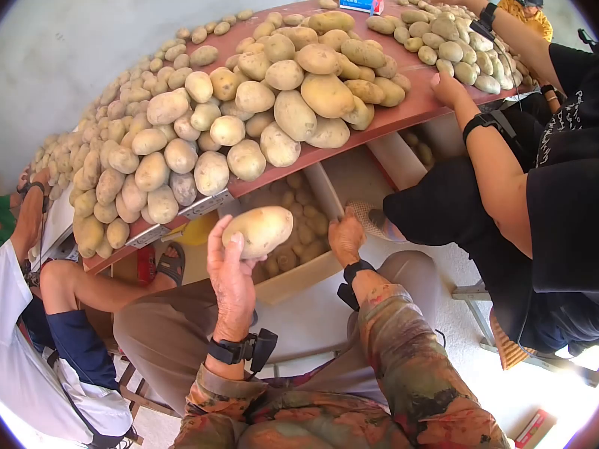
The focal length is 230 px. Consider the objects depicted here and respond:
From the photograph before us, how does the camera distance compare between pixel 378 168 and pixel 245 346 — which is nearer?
pixel 245 346

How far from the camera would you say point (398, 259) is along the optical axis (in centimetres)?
38.6

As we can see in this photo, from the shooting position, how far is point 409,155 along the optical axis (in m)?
0.557

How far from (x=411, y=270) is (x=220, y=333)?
1.048 ft

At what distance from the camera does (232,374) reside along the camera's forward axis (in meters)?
0.270

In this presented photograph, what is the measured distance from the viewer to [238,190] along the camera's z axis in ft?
1.309

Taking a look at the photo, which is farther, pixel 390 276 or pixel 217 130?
pixel 390 276

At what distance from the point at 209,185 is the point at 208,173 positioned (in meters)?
0.020

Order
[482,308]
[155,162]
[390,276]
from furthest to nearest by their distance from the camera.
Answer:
[482,308]
[390,276]
[155,162]

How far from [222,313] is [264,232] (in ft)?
0.414

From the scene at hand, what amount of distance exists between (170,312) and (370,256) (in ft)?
2.027

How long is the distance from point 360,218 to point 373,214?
0.144 ft

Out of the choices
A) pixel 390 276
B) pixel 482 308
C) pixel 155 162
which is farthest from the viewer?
pixel 482 308

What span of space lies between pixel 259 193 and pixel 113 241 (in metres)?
0.532

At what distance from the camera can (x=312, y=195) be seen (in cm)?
77.4

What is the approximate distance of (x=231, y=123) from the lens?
0.317m

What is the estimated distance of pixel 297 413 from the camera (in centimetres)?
26.8

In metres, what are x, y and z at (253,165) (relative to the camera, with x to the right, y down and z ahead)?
(-0.071, -0.092, 0.344)

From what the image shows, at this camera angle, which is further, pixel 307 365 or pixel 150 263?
pixel 150 263

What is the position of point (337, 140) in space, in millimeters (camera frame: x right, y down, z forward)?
(62, -138, 357)

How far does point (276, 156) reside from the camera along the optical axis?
1.156 ft

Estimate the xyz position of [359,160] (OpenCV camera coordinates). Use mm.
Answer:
(233, -245, 846)

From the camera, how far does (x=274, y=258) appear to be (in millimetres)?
716
